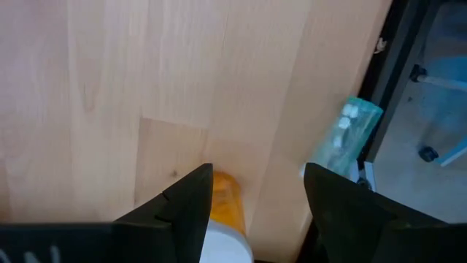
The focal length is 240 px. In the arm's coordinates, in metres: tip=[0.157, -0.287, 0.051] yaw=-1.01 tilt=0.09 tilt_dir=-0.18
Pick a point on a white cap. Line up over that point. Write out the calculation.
White cap: pixel (226, 248)
Going straight down, the gripper lands at: (244, 136)
Gap right in the picture ≈ -0.015 m
Gap up in the picture ≈ -0.039 m
Picture right, in the arm's axes = (cos(yaw), sin(yaw)) = (cos(-1.01), sin(-1.01)) = (0.532, -0.847)
Picture up, in the arm's axes = (-sin(yaw), cos(yaw)) = (0.847, 0.532)
Move = gap right × picture right + gap up × picture up = -0.015 × (0.532, -0.847) + (-0.039) × (0.847, 0.532) = (-0.041, -0.008) m
New position = tip + move = (0.157, -0.287) + (-0.041, -0.008) = (0.116, -0.295) m
Length of the move = √((-0.041)² + (-0.008)²) = 0.042 m
Lined up before the move (within 0.02 m)? 0.042 ≥ 0.02, so no
